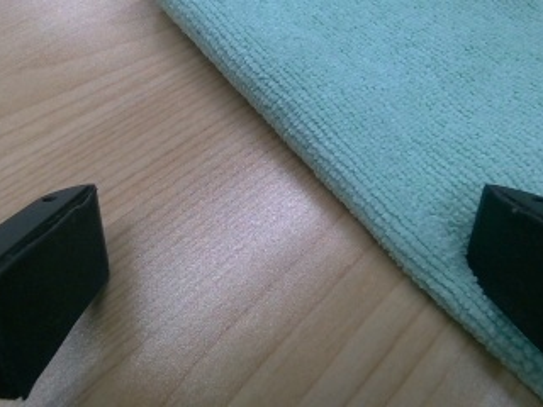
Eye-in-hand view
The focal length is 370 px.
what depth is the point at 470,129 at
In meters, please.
I'd estimate 0.10 m.

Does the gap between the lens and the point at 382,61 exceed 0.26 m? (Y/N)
N

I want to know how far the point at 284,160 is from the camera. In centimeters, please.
Its depth is about 11 cm.

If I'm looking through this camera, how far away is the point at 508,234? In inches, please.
It's 3 in away.

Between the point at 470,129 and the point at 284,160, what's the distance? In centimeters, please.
Around 5 cm, point to point.

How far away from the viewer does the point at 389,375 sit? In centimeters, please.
9 cm.

